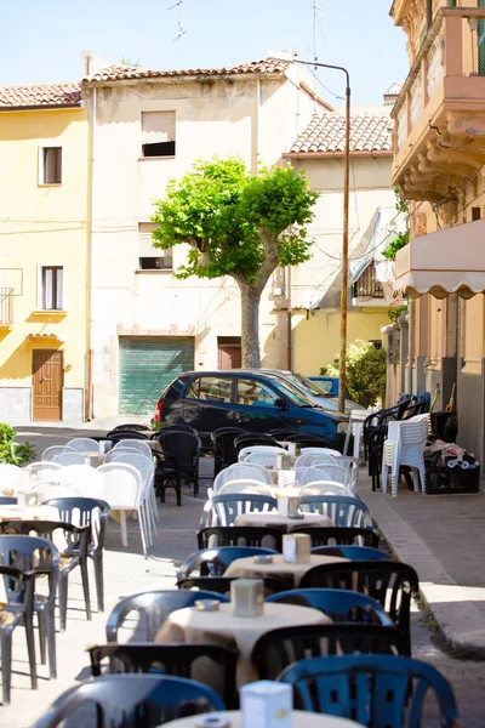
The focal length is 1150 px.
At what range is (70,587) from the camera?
34.5ft

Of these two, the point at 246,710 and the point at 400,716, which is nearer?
the point at 246,710

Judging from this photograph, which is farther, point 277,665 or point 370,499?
point 370,499

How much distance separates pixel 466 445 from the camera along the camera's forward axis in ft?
62.3

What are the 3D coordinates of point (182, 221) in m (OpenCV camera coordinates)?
(-1.52, -3.61, 29.22)

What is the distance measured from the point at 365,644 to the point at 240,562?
221 cm

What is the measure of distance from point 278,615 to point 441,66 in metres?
11.1

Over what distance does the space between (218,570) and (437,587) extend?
3154 mm

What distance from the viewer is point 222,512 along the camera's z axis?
979 cm

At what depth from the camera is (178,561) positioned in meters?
11.9

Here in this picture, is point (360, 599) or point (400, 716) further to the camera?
point (360, 599)

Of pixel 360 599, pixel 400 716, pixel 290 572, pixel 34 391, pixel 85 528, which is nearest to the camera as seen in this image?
pixel 400 716

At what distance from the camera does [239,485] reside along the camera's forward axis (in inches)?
418

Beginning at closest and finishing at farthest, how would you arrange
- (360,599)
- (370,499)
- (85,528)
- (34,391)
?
(360,599) < (85,528) < (370,499) < (34,391)

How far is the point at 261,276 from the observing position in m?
29.6

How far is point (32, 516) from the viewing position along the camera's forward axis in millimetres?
9594

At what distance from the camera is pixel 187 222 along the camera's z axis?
1153 inches

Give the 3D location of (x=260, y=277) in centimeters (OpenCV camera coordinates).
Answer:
(45, -222, 2955)

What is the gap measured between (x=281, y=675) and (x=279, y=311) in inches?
1290

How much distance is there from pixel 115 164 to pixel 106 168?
36cm

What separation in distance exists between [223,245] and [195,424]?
957cm

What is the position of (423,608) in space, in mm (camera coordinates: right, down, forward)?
(1454, 1960, 9250)

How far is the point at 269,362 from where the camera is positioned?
36.9 m
